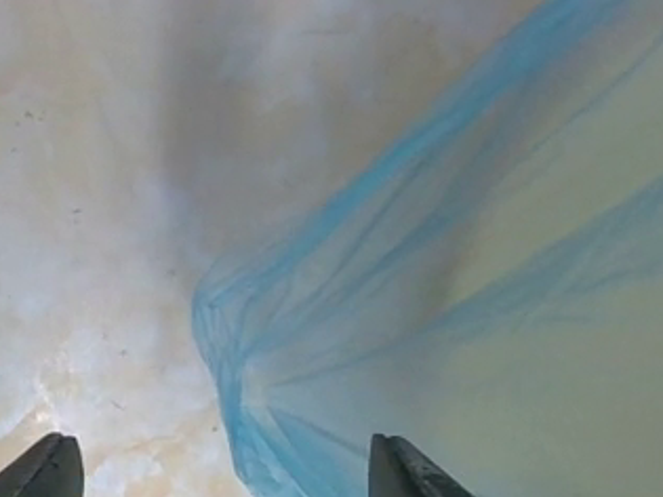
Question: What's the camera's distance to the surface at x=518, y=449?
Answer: About 27.6 cm

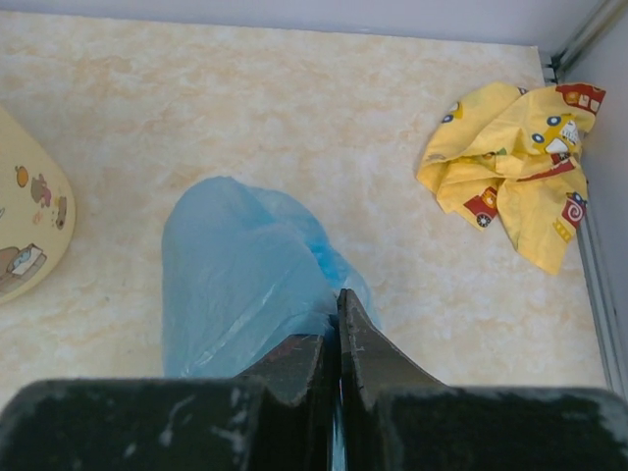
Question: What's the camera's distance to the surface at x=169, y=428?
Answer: About 3.2 cm

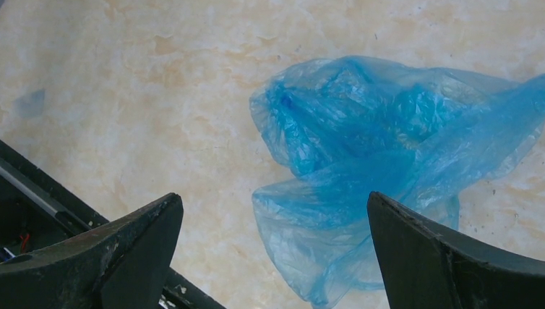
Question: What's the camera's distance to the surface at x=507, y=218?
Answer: About 29.8 cm

